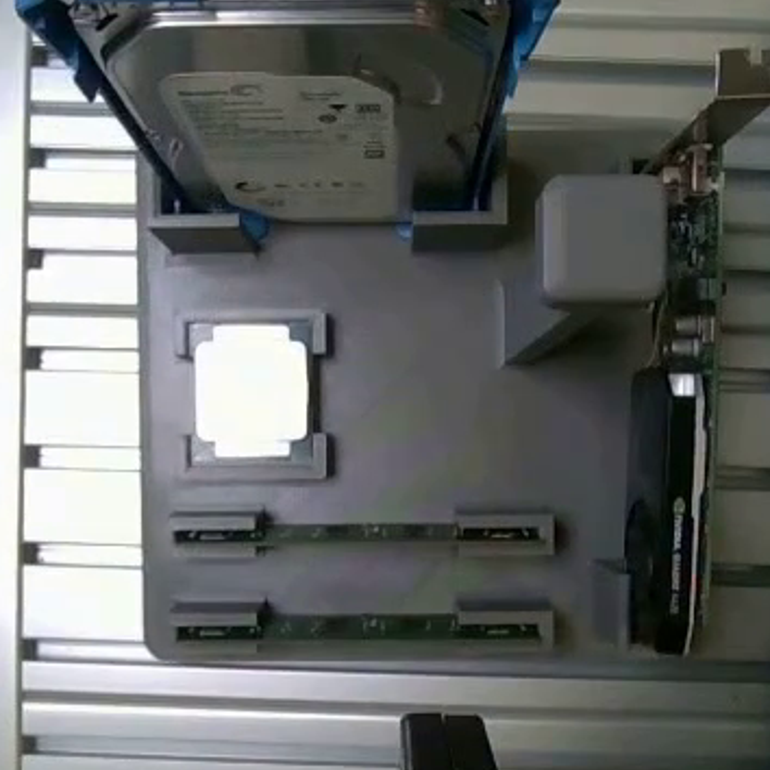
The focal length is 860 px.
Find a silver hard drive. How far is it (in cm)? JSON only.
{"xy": [279, 127], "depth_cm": 24.1}
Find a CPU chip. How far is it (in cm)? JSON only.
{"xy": [253, 388], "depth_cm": 32.2}
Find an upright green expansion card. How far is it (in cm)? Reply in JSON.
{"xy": [673, 490], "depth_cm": 26.2}
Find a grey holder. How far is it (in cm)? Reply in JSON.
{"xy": [399, 457], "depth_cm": 33.5}
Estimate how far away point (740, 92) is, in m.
0.212
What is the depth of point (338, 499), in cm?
33.6
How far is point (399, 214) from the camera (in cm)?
31.8
